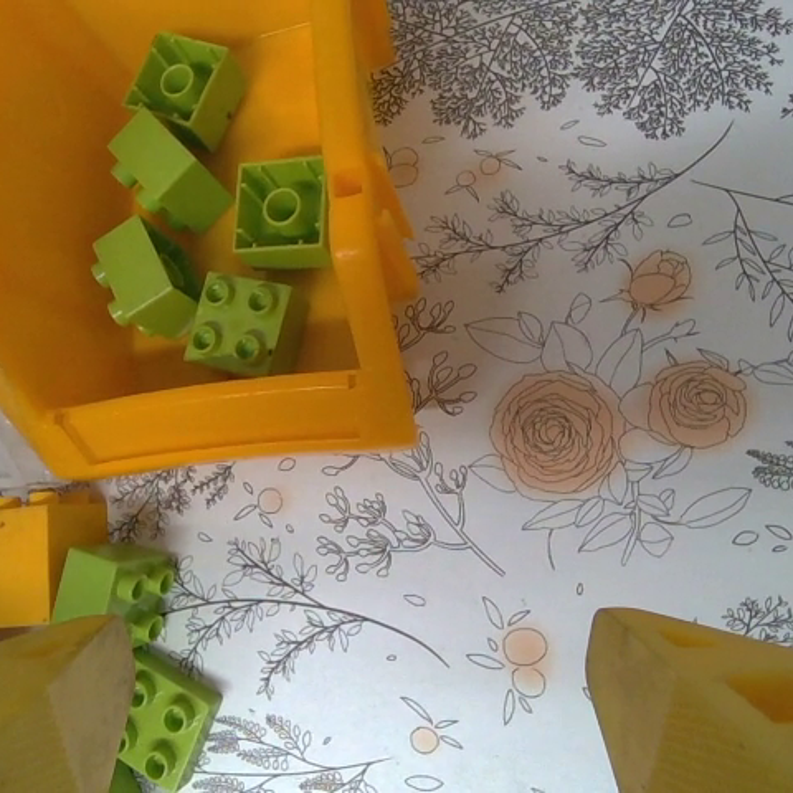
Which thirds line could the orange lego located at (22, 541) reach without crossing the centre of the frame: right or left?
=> left
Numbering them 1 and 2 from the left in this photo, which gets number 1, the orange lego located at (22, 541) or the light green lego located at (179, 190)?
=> the orange lego
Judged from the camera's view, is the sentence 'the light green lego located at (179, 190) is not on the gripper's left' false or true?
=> false
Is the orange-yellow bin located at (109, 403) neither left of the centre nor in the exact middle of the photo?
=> no
